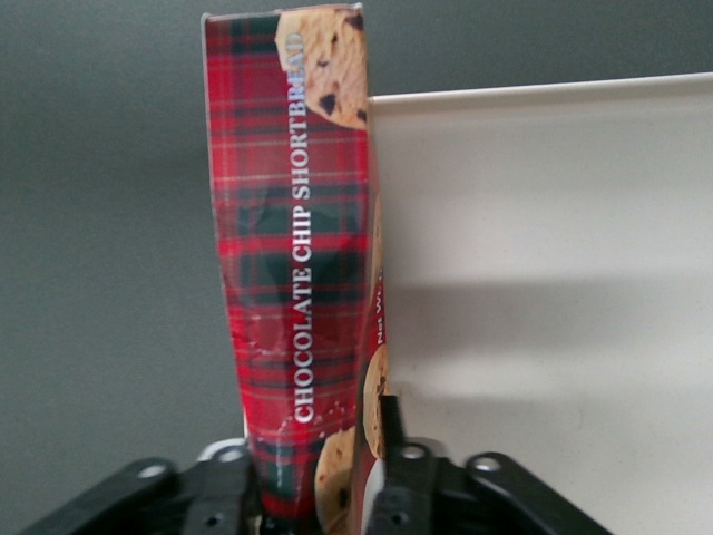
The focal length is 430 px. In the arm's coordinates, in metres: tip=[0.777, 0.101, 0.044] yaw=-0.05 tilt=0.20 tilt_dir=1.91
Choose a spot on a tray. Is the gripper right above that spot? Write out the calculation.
Tray: at (548, 208)
Going straight down, the gripper lands at: (327, 411)
Error right in the image: about 0.094 m
Error up in the image: about 0.081 m
Image right, in the arm's axes = (cos(yaw), sin(yaw)) = (cos(-0.05), sin(-0.05)) = (0.999, -0.050)
Image up, in the arm's axes = (-sin(yaw), cos(yaw)) = (0.050, 0.999)
Move = error right * image right + error up * image up = 0.094 * (0.999, -0.050) + 0.081 * (0.050, 0.999) = (0.098, 0.076) m
New position = tip + move = (0.777, 0.101) + (0.098, 0.076) = (0.875, 0.177) m
Length of the move = sqrt(0.098^2 + 0.076^2) = 0.124 m
Lined up (within 0.02 m)? 0.124 >= 0.02, so no
